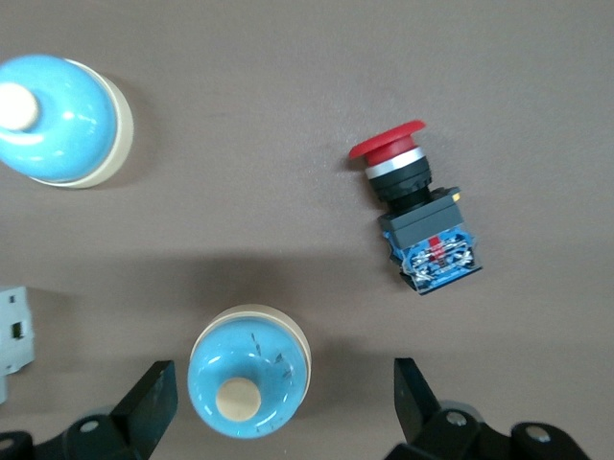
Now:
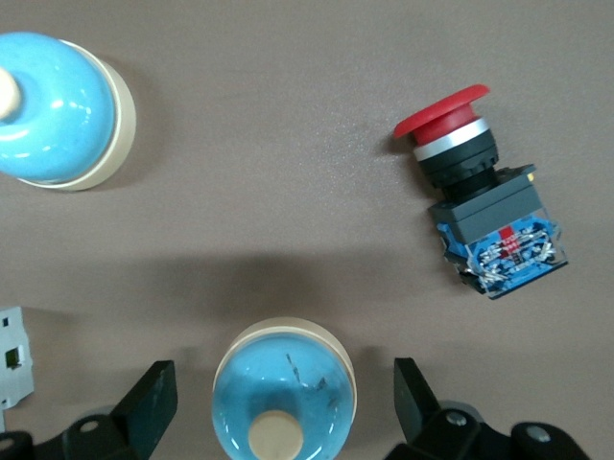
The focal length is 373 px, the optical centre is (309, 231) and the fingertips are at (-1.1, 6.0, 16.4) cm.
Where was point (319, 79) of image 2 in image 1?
[292, 104]
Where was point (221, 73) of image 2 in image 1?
[208, 94]
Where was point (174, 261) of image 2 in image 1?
[161, 252]
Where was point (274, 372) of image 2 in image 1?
[240, 348]
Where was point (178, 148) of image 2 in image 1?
[169, 156]
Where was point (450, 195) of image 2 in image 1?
[393, 208]
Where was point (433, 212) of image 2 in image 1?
[380, 221]
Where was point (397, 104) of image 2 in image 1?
[356, 129]
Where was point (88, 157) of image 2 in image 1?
[91, 162]
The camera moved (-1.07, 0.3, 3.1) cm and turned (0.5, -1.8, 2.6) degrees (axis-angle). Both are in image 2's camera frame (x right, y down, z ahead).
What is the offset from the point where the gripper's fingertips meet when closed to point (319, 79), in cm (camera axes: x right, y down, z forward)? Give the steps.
Same point in image 1: (292, 104)
Lens distortion: small
Without the rotation = (292, 104) rotated by (-0.5, 1.8, -2.6) degrees = (298, 108)
Shift in y = 108 - 79 = 29 px
Pixels from centre = 108 - 231 = -123 px
Depth = (focal length * move down - pixels from centre * move ahead) / shift = (373 * 0.3 - (-123) * 3.1) / 29 = (111.9 - (-381.3)) / 29 = 493.2 / 29 = 17.0 cm
Right of the camera = (x - centre x) * depth / focal length = (319 - 309) * 17.0 / 373 = 0.5 cm
Down from the camera = (y - centre y) * depth / focal length = (79 - 231) * 17.0 / 373 = -6.9 cm
From the fingertips = (right, down, depth) - fingertips = (0.5, -6.9, 17.0) - (-1.1, 6.0, 16.4) = (1.6, -12.9, 0.6) cm
Between the fingers? no
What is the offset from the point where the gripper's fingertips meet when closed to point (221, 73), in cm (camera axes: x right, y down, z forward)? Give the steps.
Same point in image 1: (208, 94)
Lens distortion: small
Without the rotation = (208, 94) rotated by (-0.5, 1.8, -2.6) degrees = (215, 103)
Shift in y = 103 - 73 = 30 px
Pixels from centre = 103 - 231 = -128 px
Depth = (focal length * move down - pixels from centre * move ahead) / shift = (373 * 0.3 - (-128) * 3.1) / 30 = (111.9 - (-396.8)) / 30 = 508.7 / 30 = 17.0 cm
Right of the camera = (x - centre x) * depth / focal length = (221 - 309) * 17.0 / 373 = -4.0 cm
Down from the camera = (y - centre y) * depth / focal length = (73 - 231) * 17.0 / 373 = -7.2 cm
From the fingertips = (right, down, depth) - fingertips = (-4.0, -7.2, 17.0) - (-1.1, 6.0, 16.4) = (-2.9, -13.2, 0.6) cm
Between the fingers? no
